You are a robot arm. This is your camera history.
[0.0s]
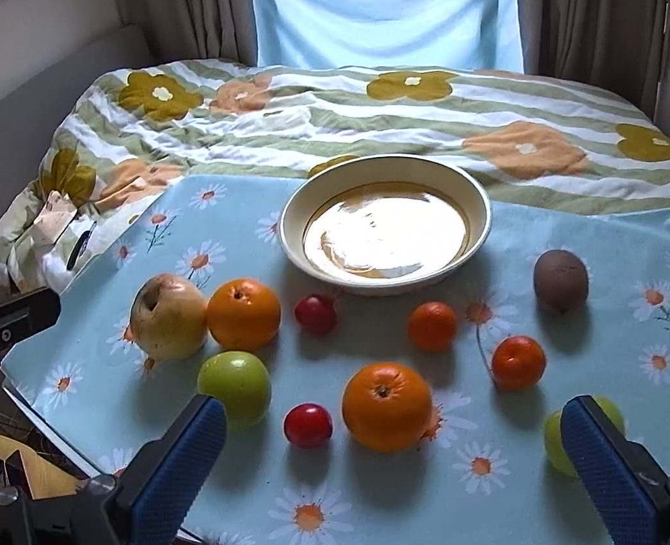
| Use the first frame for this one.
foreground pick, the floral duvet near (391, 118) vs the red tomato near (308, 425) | red tomato |
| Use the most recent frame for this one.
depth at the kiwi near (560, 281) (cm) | 27 |
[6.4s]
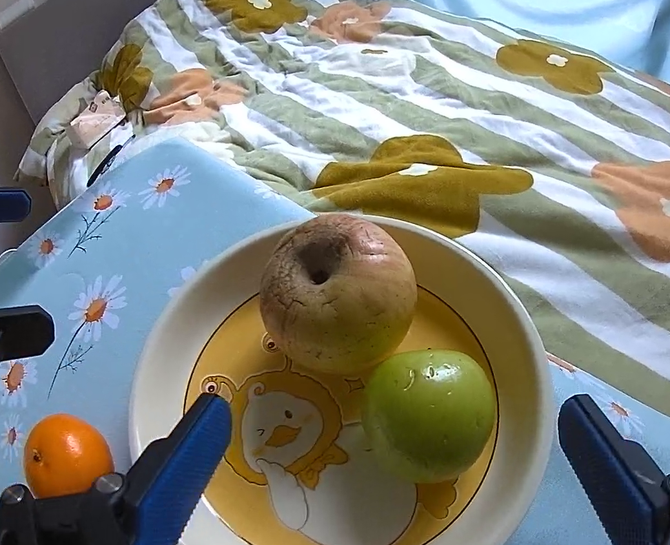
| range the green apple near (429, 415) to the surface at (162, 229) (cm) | 26 |
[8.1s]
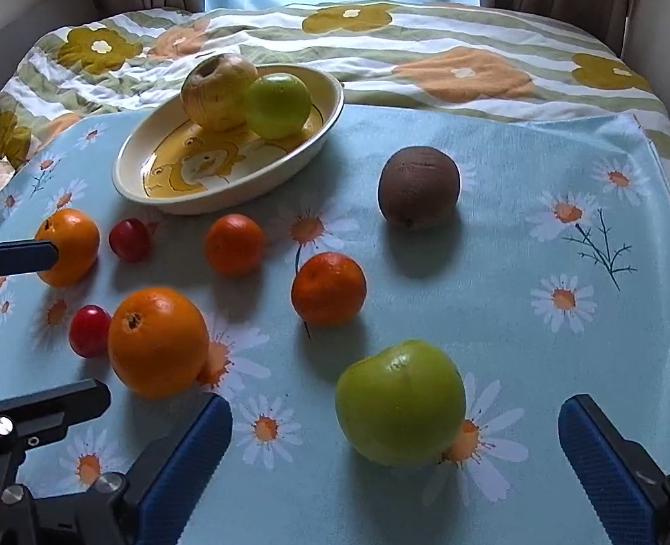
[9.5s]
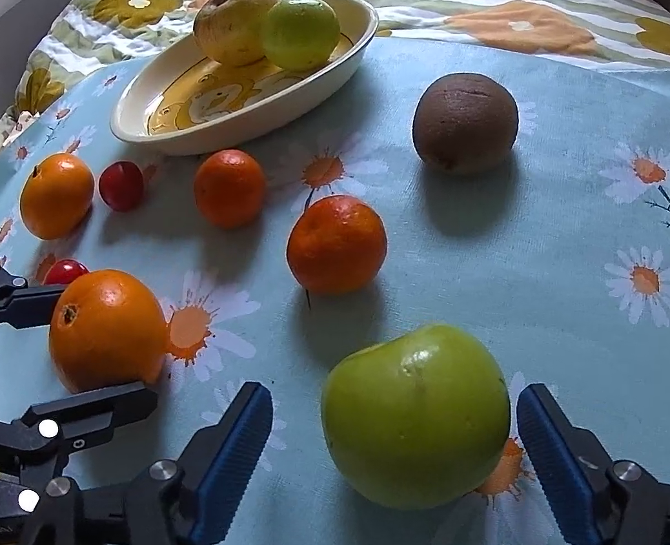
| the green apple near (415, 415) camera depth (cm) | 8 |
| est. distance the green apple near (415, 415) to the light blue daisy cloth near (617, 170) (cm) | 17 |
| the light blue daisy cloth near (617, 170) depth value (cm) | 16 |
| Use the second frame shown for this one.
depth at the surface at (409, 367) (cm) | 14 |
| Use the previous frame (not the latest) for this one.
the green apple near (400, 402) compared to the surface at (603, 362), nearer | green apple near (400, 402) |
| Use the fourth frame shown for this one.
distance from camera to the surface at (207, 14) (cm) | 24 |
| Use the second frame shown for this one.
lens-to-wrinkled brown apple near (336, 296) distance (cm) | 15 |
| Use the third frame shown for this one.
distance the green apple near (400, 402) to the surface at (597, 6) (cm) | 151 |
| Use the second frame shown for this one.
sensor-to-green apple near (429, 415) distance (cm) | 13 |
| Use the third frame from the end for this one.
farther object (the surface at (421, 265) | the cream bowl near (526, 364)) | surface at (421, 265) |
